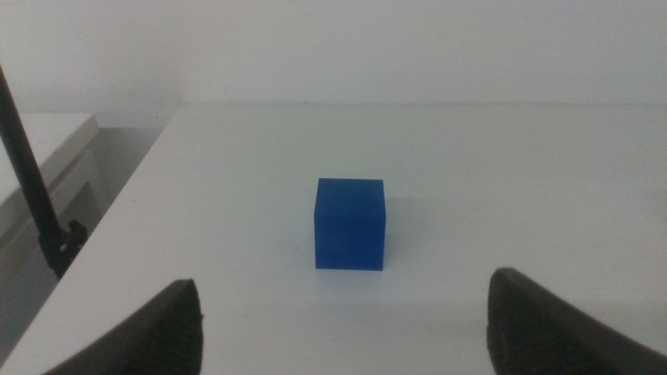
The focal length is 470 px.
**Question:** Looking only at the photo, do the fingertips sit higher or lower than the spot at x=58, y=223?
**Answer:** The fingertips are lower in the photo.

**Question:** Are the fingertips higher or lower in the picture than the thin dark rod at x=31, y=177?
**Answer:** The fingertips are lower in the picture.

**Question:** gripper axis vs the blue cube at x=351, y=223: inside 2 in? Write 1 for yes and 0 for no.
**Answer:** 0

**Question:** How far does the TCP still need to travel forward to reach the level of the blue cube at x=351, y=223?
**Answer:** Looks like 7.7 in.

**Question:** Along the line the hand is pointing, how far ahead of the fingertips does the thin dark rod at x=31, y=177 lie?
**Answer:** 12.2 in forward.

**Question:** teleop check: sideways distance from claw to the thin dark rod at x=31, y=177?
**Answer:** 11.0 in left to line up with the thin dark rod at x=31, y=177.

